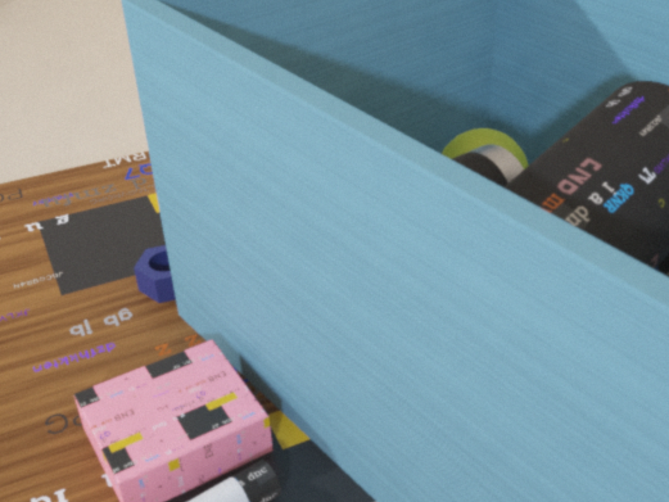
Q1. Of pixel x=59, y=412 and pixel x=514, y=180, which sits deeper in the scene? Use a full sentence.
A1. Comparing pixel x=59, y=412 with pixel x=514, y=180, the object at greater depth is pixel x=59, y=412.

Q2. Let me know the depth of pixel x=501, y=96. Tell me briefly.
A2. The scene depth at pixel x=501, y=96 is 672 mm.

Q3. Depth reading at pixel x=313, y=450? Use a full sentence.
A3. From the viewpoint of this photo, pixel x=313, y=450 is 492 mm away.

